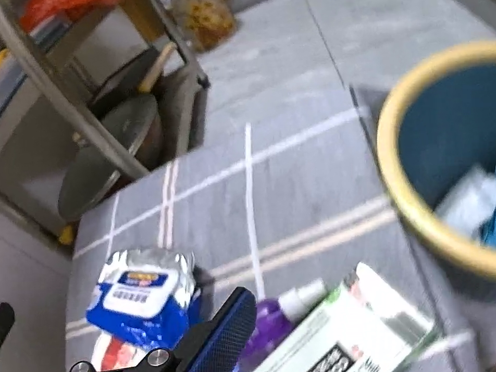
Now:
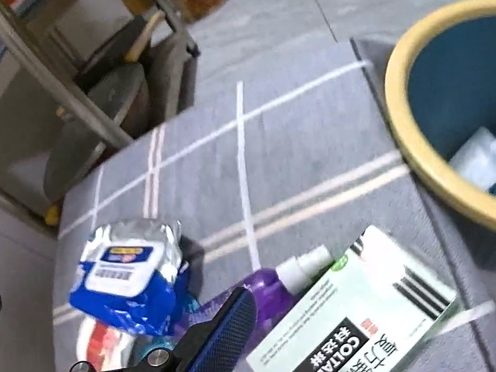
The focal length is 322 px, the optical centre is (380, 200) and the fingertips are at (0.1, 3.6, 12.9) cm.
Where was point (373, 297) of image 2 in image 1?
[362, 326]
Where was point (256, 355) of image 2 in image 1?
out of view
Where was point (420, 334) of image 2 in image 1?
[400, 359]
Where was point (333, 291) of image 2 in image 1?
[327, 319]
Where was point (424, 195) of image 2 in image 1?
[410, 237]
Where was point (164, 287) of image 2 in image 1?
[178, 311]
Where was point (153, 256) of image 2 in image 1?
[168, 282]
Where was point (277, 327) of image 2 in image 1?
[278, 349]
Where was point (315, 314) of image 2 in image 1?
[311, 338]
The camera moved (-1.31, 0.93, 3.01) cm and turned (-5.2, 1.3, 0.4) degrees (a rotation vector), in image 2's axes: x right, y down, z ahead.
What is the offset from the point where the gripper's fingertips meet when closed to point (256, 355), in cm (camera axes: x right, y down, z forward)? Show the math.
Match in image 1: out of view, so can't triangulate
Depth by eye ~ 18.1 cm
Right of the camera ~ -8.1 cm
Down from the camera ~ 10.1 cm
From the fingertips = (right, down, depth) - fingertips = (-8.1, 10.1, 18.1) - (0.1, 3.6, 12.9) = (-8.2, 6.5, 5.2) cm
Is that point where the fingertips would close? no
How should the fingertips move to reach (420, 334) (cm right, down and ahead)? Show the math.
Match in image 1: (400, 359)
Lens distortion: significant, but it mostly cancels in the depth
Corrected for the turn = (400, 359) rotated by (5.2, -1.3, -0.4) degrees = (393, 324)
Parallax in x = 393 - 420 = -27 px
Pixels from centre = 393 - 380 = 13 px
Depth = (focal length * move right - pixels from centre * move ahead) / parallax = (322 * (-1.31) - 13 * 3.01) / (-27) = (-421.82 - 39.13) / (-27) = -460.95 / (-27) = 17.1 cm
Right of the camera ~ 2.3 cm
Down from the camera ~ 7.6 cm
From the fingertips = (right, down, depth) - fingertips = (2.3, 7.6, 17.1) - (0.1, 3.6, 12.9) = (2.2, 4.0, 4.2) cm
Is that point where the fingertips would close? no
